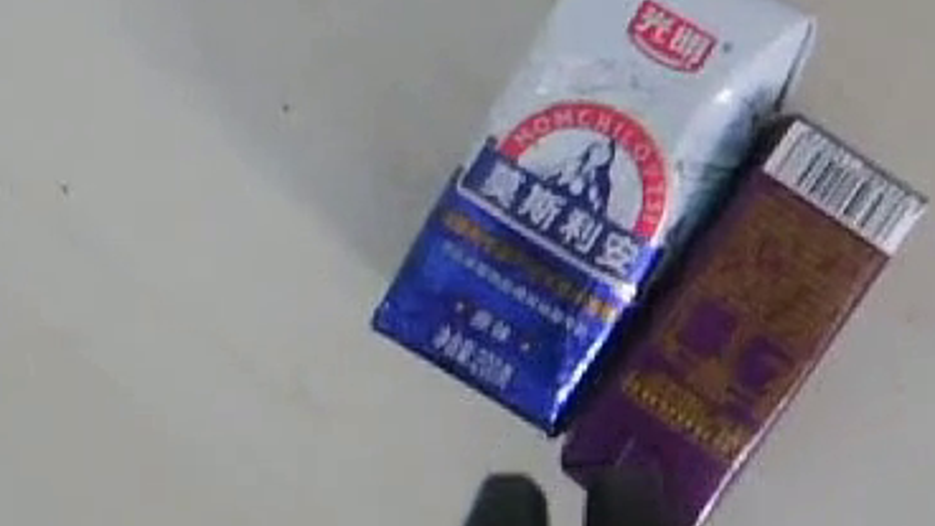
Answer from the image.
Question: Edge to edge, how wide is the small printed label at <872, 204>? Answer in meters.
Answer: Around 0.013 m.

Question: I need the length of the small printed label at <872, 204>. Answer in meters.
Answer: Around 0.031 m.

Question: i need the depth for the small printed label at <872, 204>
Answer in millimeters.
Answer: Around 245 mm.

